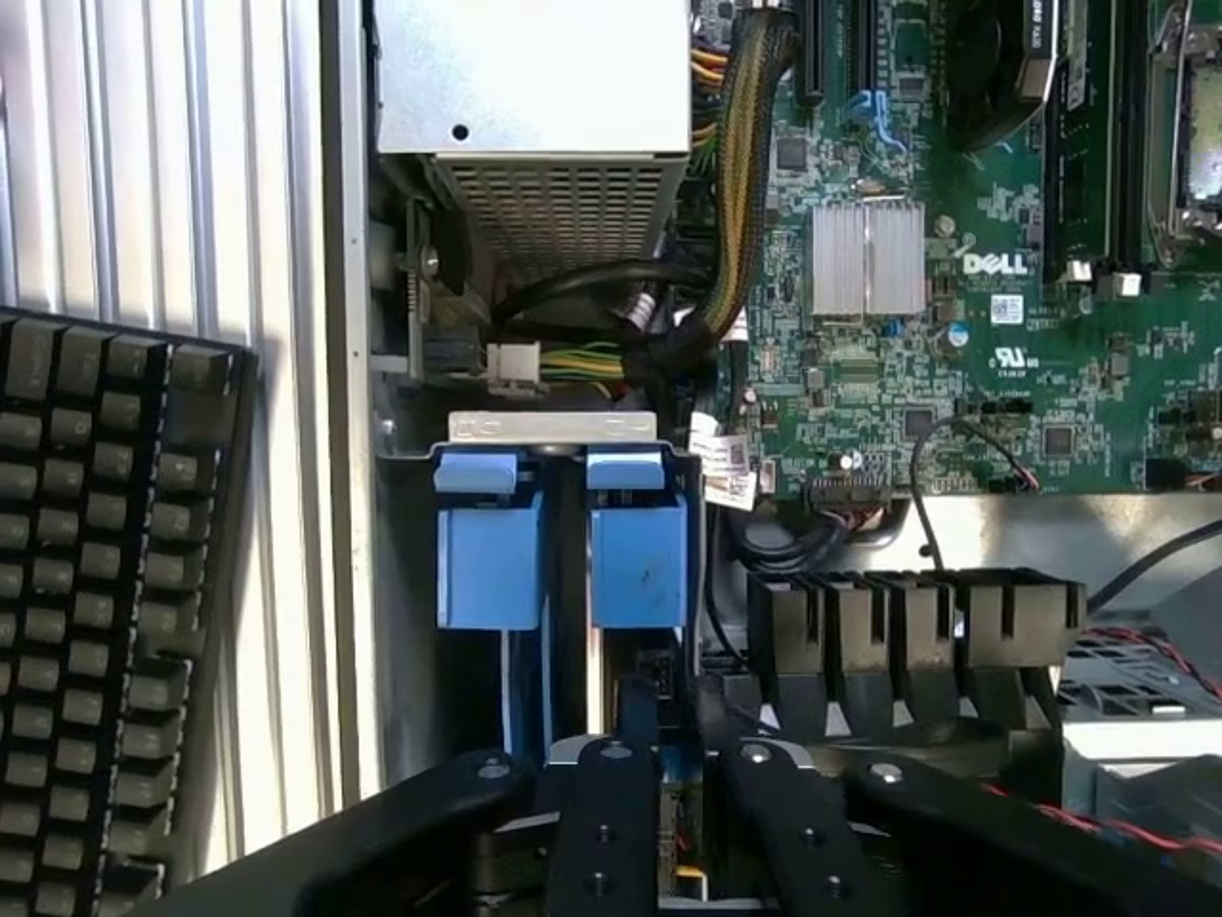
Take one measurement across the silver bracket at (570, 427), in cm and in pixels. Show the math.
Real size ~ 4.4 cm
Endpoints: (449, 427), (655, 427)
Size in the image = 655 - 449 = 206 px
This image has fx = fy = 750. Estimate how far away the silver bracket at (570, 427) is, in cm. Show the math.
Depth = focal length * real size / size in the image = 750 * 4.4 / 206 = 16.0 cm
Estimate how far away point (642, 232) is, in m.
0.211
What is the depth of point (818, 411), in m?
0.302
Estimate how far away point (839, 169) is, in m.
0.296
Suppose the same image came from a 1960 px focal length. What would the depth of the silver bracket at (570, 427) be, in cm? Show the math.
Depth = focal length * real size / size in the image = 1960 * 4.4 / 206 = 41.9 cm
